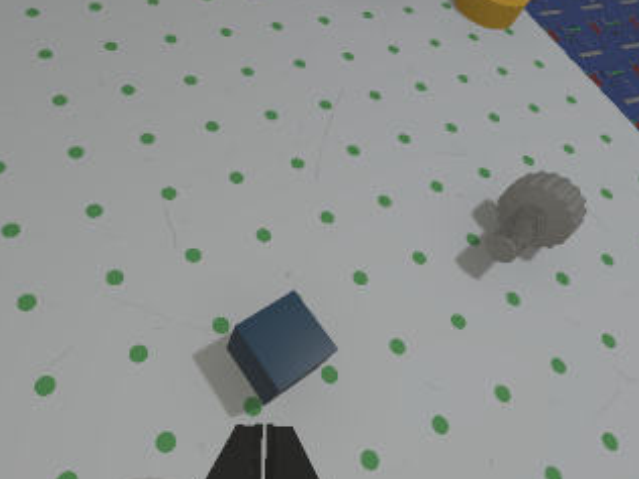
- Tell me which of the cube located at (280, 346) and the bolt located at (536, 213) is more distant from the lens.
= bolt
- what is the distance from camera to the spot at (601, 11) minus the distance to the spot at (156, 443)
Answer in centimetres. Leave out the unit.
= 215
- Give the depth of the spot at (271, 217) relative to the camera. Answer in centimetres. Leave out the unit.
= 24
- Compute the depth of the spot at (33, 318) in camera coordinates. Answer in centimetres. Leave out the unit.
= 18
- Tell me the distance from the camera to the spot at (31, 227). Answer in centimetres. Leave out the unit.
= 20
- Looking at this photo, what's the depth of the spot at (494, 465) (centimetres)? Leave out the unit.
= 21
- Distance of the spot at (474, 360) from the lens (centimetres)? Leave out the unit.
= 23
